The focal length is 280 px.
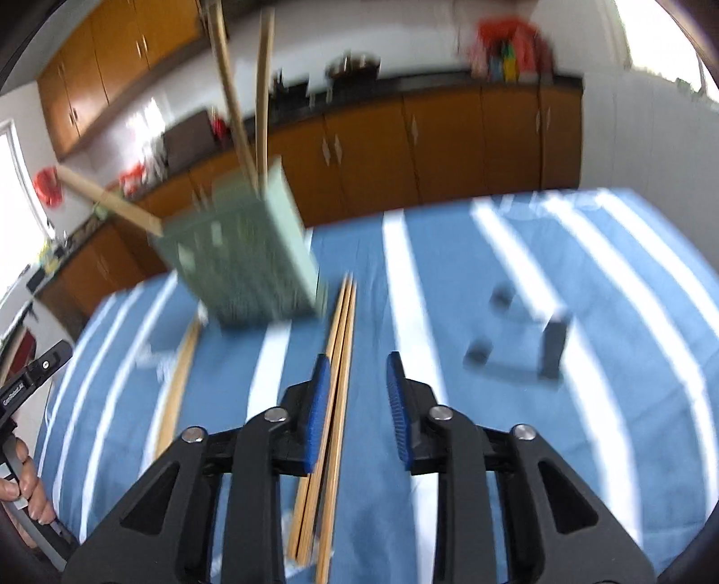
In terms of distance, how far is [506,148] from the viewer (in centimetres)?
120.3

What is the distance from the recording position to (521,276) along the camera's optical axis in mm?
254

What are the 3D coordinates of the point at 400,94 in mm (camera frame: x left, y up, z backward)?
(-187, 913, -1037)

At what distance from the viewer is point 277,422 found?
7.3cm

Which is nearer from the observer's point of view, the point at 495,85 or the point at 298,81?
the point at 495,85

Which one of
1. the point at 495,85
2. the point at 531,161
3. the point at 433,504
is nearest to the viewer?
the point at 433,504

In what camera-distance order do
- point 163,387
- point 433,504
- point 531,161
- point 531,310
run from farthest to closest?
point 531,161, point 163,387, point 531,310, point 433,504

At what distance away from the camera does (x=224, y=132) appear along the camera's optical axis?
145.4 centimetres

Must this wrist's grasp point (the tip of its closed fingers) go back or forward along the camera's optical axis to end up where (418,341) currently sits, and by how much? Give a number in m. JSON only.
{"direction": "forward", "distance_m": 0.100}

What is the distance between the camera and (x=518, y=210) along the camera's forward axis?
345 mm

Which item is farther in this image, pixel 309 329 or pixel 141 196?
pixel 141 196

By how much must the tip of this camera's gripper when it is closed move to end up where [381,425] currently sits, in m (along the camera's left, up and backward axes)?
(-0.014, -0.059, -0.054)

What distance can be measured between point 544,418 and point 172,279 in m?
0.570

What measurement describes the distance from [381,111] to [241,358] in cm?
124.9

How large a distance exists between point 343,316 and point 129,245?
1938mm

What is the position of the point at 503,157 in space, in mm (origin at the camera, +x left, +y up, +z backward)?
(-785, 730, -1241)

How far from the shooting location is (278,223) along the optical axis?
19.9 centimetres

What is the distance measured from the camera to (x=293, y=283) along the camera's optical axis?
9.49 inches

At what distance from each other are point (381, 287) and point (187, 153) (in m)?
1.981

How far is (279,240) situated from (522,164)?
1.596 meters

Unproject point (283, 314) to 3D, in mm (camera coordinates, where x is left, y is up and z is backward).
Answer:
(75, -22, -268)

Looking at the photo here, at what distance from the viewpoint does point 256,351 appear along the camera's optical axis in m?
0.262

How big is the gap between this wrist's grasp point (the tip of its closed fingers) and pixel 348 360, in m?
0.101

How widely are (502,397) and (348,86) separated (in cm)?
156.8

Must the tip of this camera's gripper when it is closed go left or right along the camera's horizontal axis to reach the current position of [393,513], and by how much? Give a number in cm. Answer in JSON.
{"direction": "right", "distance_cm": 2.0}

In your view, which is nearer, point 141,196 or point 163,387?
point 163,387

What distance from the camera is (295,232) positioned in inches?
9.08
